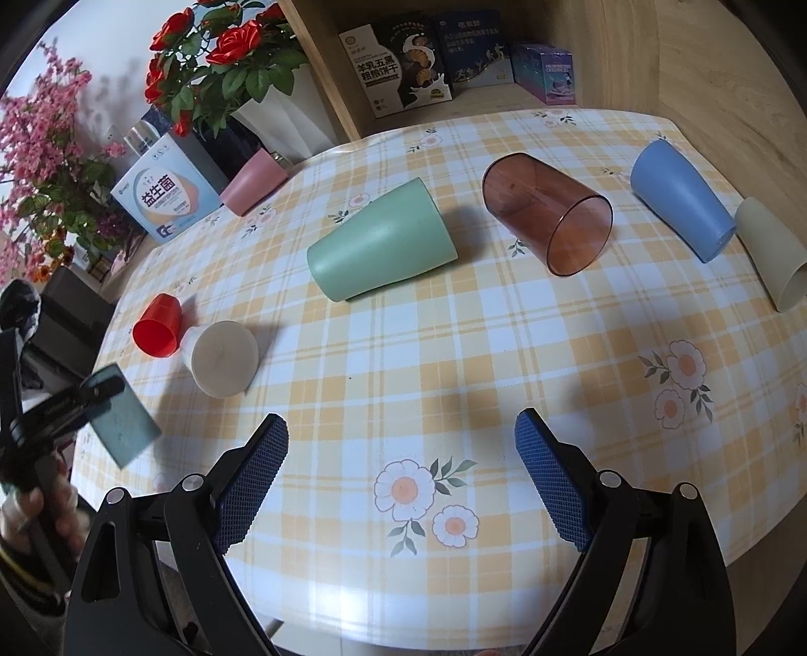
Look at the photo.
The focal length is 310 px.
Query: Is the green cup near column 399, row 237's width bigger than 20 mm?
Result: Yes.
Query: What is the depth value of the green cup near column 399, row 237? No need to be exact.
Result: ~21 cm.
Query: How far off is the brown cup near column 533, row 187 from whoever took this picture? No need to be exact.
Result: ~19 cm.
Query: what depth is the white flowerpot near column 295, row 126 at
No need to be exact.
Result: ~39 cm.
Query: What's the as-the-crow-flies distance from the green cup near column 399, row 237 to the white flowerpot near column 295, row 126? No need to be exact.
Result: ~36 cm.
